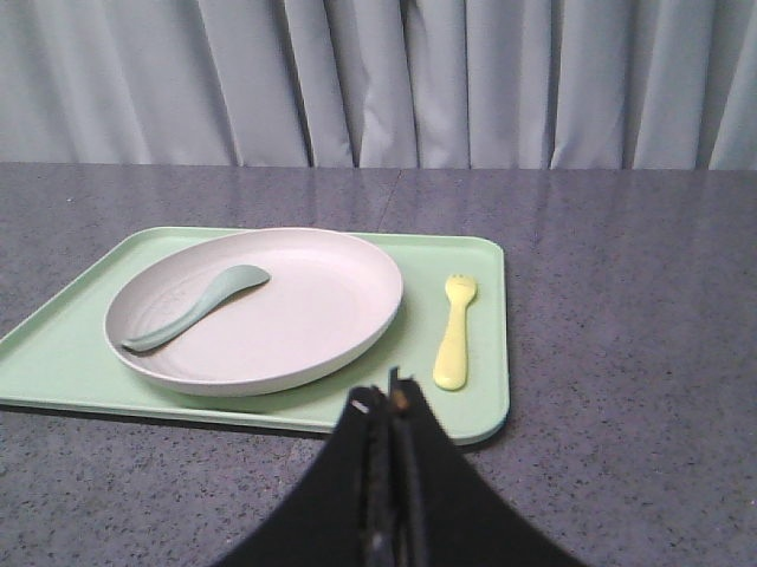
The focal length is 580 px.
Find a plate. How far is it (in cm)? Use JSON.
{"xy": [329, 300], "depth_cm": 49.0}
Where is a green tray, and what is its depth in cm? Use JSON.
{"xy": [59, 365], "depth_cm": 43.4}
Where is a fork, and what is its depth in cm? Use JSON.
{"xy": [451, 369], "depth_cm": 39.5}
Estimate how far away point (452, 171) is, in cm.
76.8
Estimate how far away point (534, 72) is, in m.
0.72
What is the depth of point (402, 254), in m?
0.56
